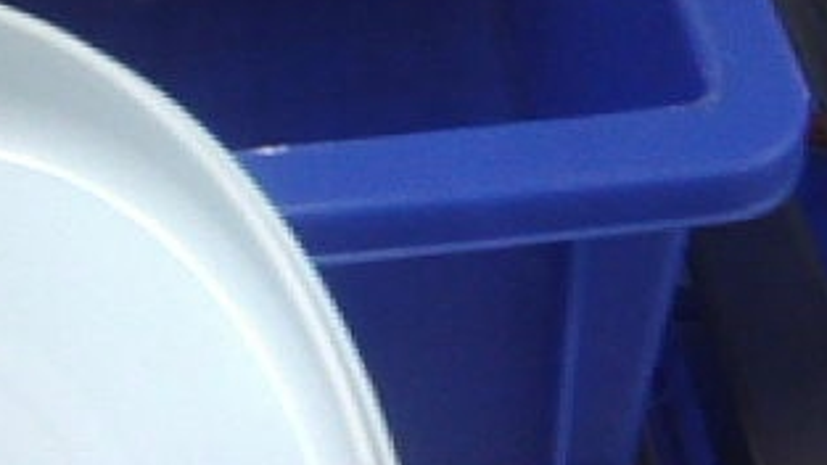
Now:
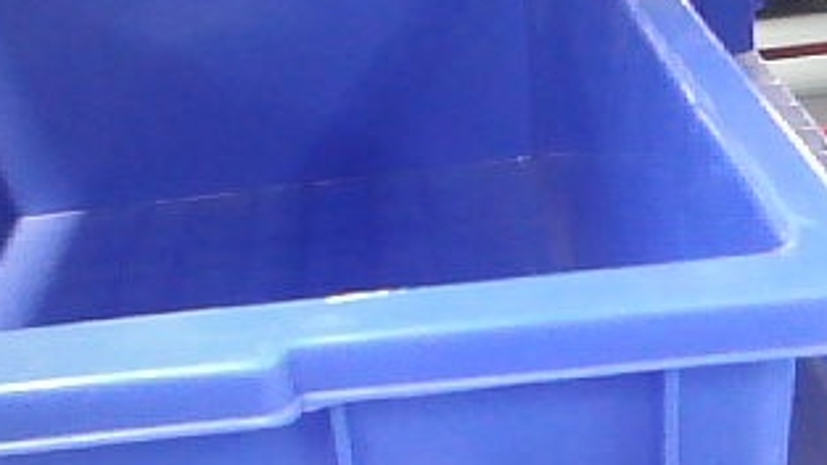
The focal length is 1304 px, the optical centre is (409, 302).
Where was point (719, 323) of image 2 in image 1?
[633, 198]
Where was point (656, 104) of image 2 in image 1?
out of view
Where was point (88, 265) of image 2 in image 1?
out of view
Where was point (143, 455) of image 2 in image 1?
hidden
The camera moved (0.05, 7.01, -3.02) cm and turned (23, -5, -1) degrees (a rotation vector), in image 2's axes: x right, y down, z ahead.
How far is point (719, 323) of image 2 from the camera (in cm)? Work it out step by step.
In image 1: (633, 198)
Lens distortion: small
Without the rotation = (633, 198) rotated by (-23, 5, 1) degrees = (766, 746)
Parallax in y = 746 - 323 = 423 px
Pixels from centre = 746 - 302 = 444 px
Depth = (focal length · move down - pixels from centre · move ahead) / parallax = (1304 · 7.01 - 444 · (-3.02)) / 423 = (9141.04 - (-1340.88)) / 423 = 10481.92 / 423 = 24.8 cm
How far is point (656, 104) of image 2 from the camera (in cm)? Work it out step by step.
In image 1: out of view, so can't triangulate
Depth ≈ 37.4 cm
